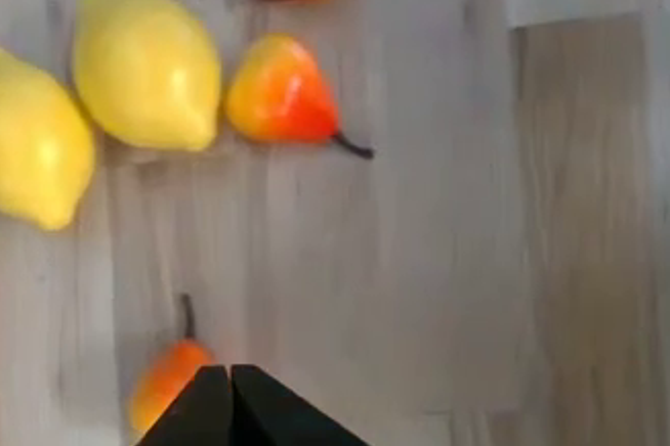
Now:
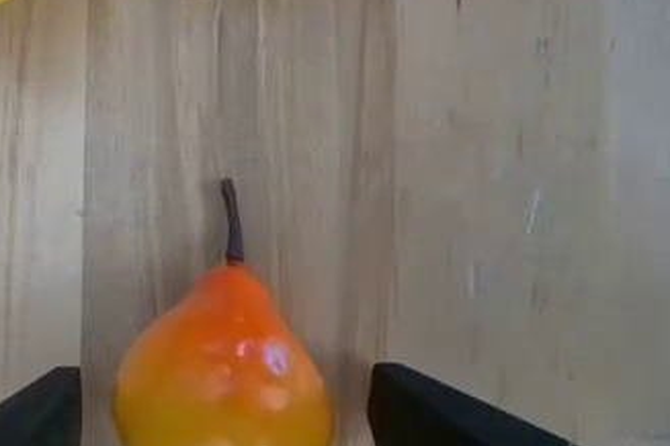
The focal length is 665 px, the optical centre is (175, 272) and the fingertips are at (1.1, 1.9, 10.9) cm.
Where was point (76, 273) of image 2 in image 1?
[112, 345]
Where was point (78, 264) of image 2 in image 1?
[112, 340]
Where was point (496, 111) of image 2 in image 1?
[323, 247]
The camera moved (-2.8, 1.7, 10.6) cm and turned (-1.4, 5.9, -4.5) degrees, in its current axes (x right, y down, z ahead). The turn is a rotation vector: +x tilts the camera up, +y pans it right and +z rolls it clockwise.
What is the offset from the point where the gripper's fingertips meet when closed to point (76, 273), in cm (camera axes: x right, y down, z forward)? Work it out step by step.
Same point in image 1: (112, 345)
Lens distortion: small
With the camera's turn undone = (112, 345) rotated by (1.4, -5.9, 4.5) degrees = (37, 322)
Shift in y = 322 - 273 = 49 px
Pixels from centre = 322 - 272 = 50 px
Depth = (focal length × move down - pixels from centre × move ahead) / shift = (665 × 1.7 - 50 × 10.6) / 49 = (1130.5 - 530) / 49 = 600.5 / 49 = 12.3 cm
Right of the camera = (x - centre x) × depth / focal length = (76 - 175) × 12.3 / 665 = -1.8 cm
Down from the camera = (y - centre y) × depth / focal length = (273 - 272) × 12.3 / 665 = 0.0 cm
From the fingertips = (right, down, depth) - fingertips = (-1.8, 0.0, 12.3) - (1.1, 1.9, 10.9) = (-2.9, -1.9, 1.4) cm
Between the fingers? no
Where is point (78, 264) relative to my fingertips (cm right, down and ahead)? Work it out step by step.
Same point in image 1: (112, 340)
Lens distortion: small
With the camera's turn undone = (112, 340) rotated by (1.4, -5.9, 4.5) degrees = (38, 317)
Shift in y = 317 - 264 = 53 px
Pixels from centre = 317 - 272 = 45 px
Depth = (focal length × move down - pixels from centre × move ahead) / shift = (665 × 1.7 - 45 × 10.6) / 53 = (1130.5 - 477) / 53 = 653.5 / 53 = 12.3 cm
Right of the camera = (x - centre x) × depth / focal length = (78 - 175) × 12.3 / 665 = -1.8 cm
Down from the camera = (y - centre y) × depth / focal length = (264 - 272) × 12.3 / 665 = -0.1 cm
From the fingertips = (right, down, depth) - fingertips = (-1.8, -0.1, 12.3) - (1.1, 1.9, 10.9) = (-2.9, -2.0, 1.4) cm
Between the fingers? no
